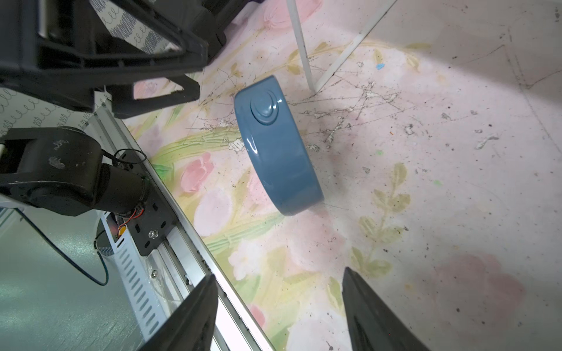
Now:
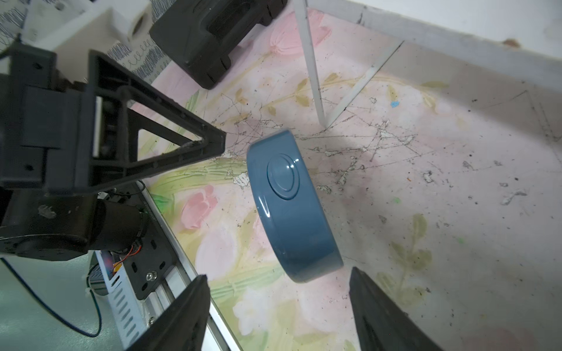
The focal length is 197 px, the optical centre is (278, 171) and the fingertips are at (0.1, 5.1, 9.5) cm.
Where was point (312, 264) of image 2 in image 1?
[296, 196]
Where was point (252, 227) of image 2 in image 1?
[246, 186]
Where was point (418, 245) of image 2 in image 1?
[398, 190]
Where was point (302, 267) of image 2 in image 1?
[287, 197]
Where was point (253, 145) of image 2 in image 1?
[240, 91]
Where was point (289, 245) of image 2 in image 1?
[274, 175]
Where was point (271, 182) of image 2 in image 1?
[253, 111]
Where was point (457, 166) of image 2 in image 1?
[437, 118]
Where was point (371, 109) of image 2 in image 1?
[358, 72]
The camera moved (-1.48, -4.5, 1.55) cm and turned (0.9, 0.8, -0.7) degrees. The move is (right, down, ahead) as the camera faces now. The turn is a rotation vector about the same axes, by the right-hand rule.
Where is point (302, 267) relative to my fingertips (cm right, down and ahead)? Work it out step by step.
In image 1: (287, 197)
Lens distortion: small
Without the rotation = (287, 197) rotated by (-0.9, -0.8, 0.7) degrees = (284, 200)
Shift in y = 200 - 267 = -67 px
Pixels from centre = 200 - 171 = 29 px
Depth = (focal length * move down - pixels from centre * move ahead) / shift = (197 * (-4.5) - 29 * 1.55) / (-67) = (-886.5 - 44.95) / (-67) = -931.45 / (-67) = 13.9 cm
Right of the camera ≈ 1.7 cm
Down from the camera ≈ 6.3 cm
From the fingertips = (right, down, depth) - fingertips = (1.7, 6.3, 13.9) - (0.1, 5.1, 9.5) = (1.6, 1.2, 4.4) cm
Between the fingers? no
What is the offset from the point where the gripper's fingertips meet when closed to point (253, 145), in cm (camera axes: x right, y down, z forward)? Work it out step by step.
In image 1: (240, 91)
Lens distortion: small
Without the rotation = (240, 91) rotated by (-0.9, -0.8, 0.7) degrees = (238, 94)
Shift in y = 94 - 145 = -51 px
Pixels from centre = 94 - 171 = -77 px
Depth = (focal length * move down - pixels from centre * move ahead) / shift = (197 * (-4.5) - (-77) * 1.55) / (-51) = (-886.5 - (-119.35)) / (-51) = -767.15 / (-51) = 15.0 cm
Right of the camera ≈ -1.9 cm
Down from the camera ≈ -1.8 cm
From the fingertips = (right, down, depth) - fingertips = (-1.9, -1.8, 15.0) - (0.1, 5.1, 9.5) = (-2.0, -6.9, 5.5) cm
Between the fingers? no
